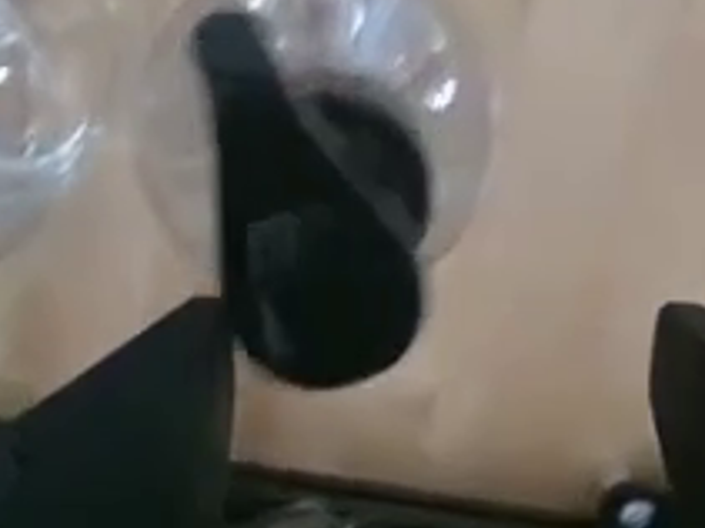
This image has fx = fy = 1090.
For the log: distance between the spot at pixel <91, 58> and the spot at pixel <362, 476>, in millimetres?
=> roughly 155 mm
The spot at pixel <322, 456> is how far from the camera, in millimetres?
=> roughly 349 mm
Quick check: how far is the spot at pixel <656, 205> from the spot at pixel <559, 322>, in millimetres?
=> roughly 47 mm
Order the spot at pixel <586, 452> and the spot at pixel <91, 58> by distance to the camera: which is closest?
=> the spot at pixel <91, 58>
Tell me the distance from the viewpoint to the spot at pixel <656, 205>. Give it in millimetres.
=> roughly 333 mm
